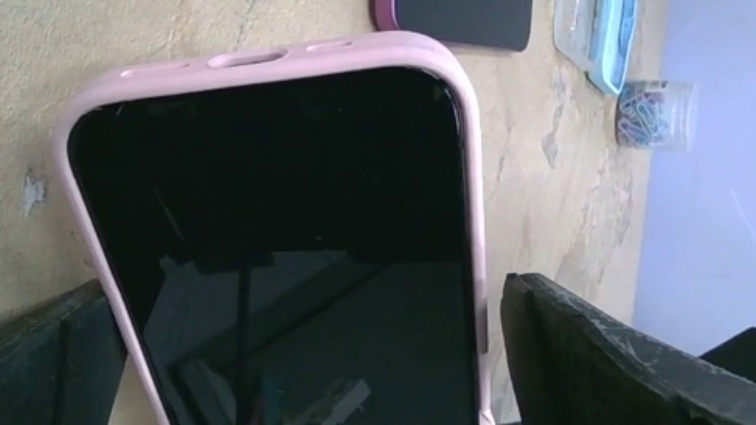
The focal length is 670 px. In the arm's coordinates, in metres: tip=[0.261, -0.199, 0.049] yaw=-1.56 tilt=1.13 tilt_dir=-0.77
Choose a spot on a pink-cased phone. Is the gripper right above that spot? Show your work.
Pink-cased phone: at (395, 47)
Going straight down, the gripper lands at: (318, 289)
Offset right in the picture: about -0.019 m, after correcting for the viewing angle (in raw pixels, the point is right of the landing spot)
Offset up in the picture: about 0.051 m
Picture right, in the arm's axes = (cos(yaw), sin(yaw)) = (cos(-1.56), sin(-1.56)) = (0.011, -1.000)
Picture up, in the arm's axes = (-sin(yaw), cos(yaw)) = (1.000, 0.011)
Move = offset right * picture right + offset up * picture up = -0.019 * (0.011, -1.000) + 0.051 * (1.000, 0.011) = (0.051, 0.020) m
Target = tip + move = (0.261, -0.199) + (0.051, 0.020) = (0.312, -0.179) m
Length of the move = sqrt(0.051^2 + 0.020^2) = 0.055 m
Lined up (within 0.02 m)? 0.055 >= 0.02, so no
